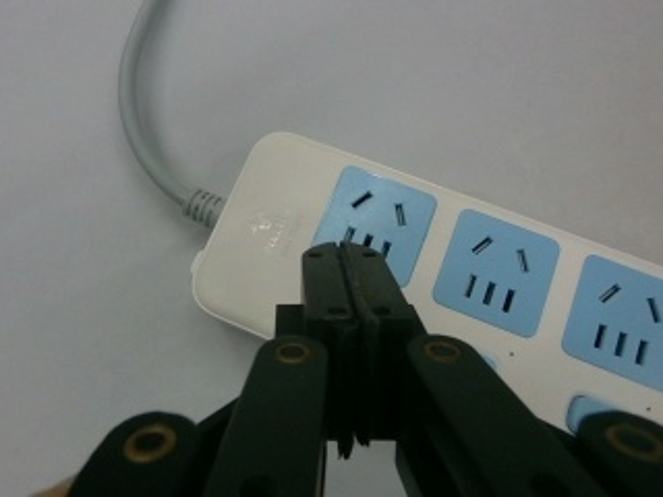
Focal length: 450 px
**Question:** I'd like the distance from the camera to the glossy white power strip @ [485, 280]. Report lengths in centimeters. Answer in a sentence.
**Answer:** The glossy white power strip @ [485, 280] lies at roughly 14.9 centimeters from the camera.

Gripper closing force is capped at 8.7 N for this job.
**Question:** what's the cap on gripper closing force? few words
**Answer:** 8.7 N

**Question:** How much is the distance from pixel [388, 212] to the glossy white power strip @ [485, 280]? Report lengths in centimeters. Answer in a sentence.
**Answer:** The real-world distance between pixel [388, 212] and the glossy white power strip @ [485, 280] is approximately 3.9 centimeters.

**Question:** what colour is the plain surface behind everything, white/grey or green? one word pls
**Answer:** Grey

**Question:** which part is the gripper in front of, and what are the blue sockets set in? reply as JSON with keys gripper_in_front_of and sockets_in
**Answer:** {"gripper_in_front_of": "power strip", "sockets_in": "power strip"}

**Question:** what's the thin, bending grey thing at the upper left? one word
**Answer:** Cable

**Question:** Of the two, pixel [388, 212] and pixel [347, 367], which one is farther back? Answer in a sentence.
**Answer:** Of the two, pixel [388, 212] and pixel [347, 367], the farther is pixel [388, 212].

